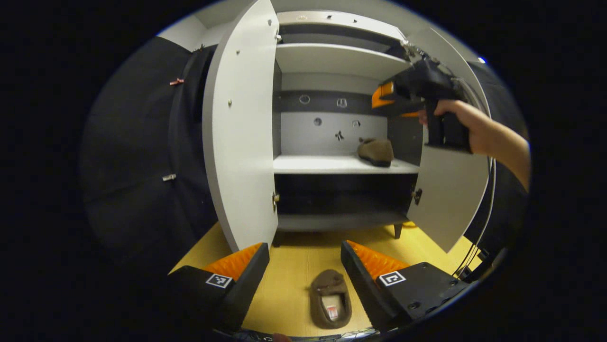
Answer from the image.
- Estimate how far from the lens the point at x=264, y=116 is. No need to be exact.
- around 31 centimetres
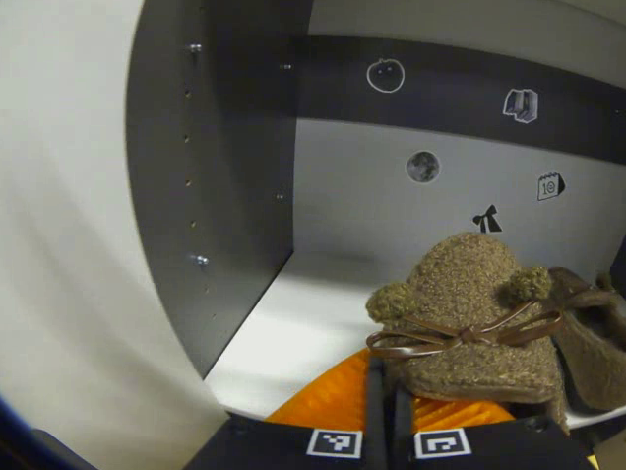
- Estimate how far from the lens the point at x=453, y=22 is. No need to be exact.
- around 24 centimetres
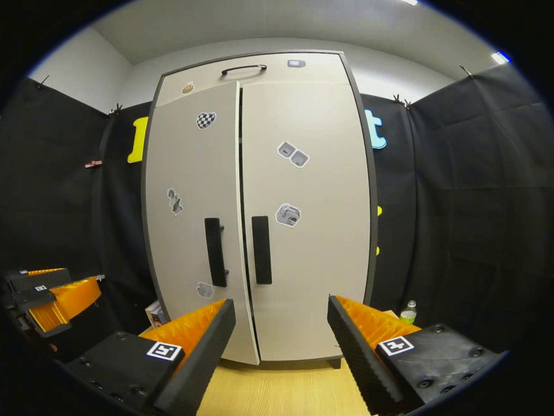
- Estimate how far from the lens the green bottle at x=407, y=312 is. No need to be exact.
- around 54 centimetres
